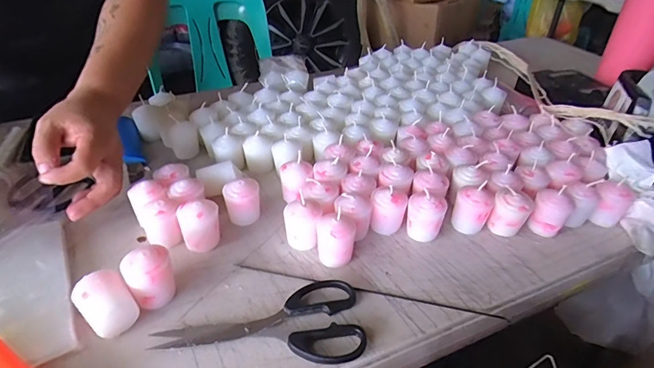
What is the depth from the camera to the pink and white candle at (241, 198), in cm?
44.2
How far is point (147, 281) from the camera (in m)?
0.338
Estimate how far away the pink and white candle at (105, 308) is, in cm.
33.7
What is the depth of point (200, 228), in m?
0.394
